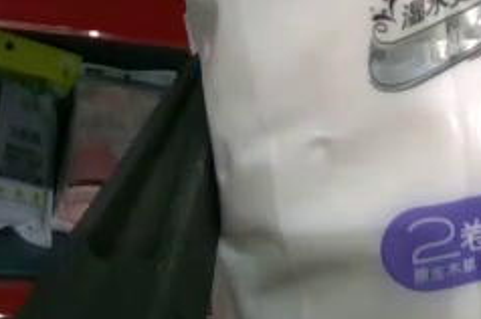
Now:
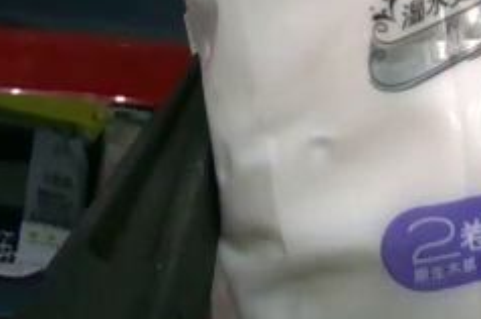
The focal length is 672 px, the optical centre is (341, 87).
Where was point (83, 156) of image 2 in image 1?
[53, 112]
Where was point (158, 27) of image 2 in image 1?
out of view
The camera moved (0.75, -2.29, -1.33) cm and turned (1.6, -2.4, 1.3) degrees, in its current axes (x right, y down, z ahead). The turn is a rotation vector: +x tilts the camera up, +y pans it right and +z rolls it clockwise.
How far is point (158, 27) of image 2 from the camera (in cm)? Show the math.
In image 1: out of view, so can't triangulate
Depth ≈ 37.9 cm
